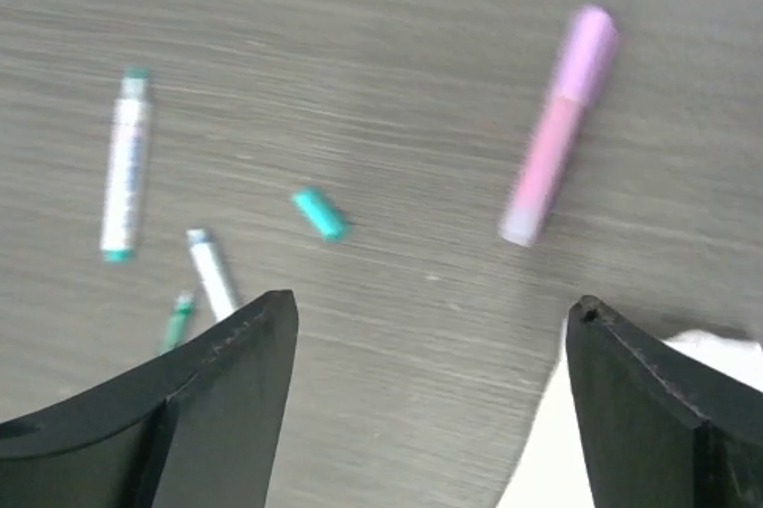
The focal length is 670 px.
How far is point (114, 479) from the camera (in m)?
0.07
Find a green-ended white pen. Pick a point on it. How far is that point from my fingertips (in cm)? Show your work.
Where the fingertips would meet: pixel (426, 308), depth ≈ 14.9 cm
Green-ended white pen: pixel (129, 140), depth ≈ 38.5 cm
Forward = object depth − fingertip depth = 38.5 − 14.9 = 23.6 cm
Right of the fingertips ≈ -17.5 cm
Down from the fingertips ≈ -6.8 cm
Total distance = √(forward² + right² + down²) = √(23.6² + (-17.5)² + (-6.8)²) = 30.2 cm
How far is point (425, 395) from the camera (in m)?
0.34
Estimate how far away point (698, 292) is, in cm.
31.8
